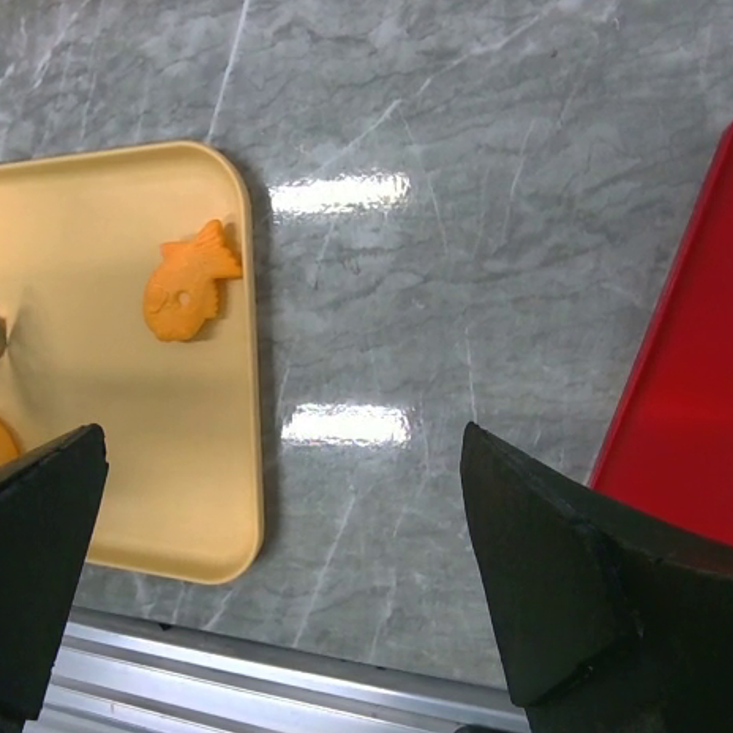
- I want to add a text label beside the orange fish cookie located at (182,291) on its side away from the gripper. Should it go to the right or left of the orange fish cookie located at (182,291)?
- left
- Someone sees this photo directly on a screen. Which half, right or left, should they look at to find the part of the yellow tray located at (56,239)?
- left
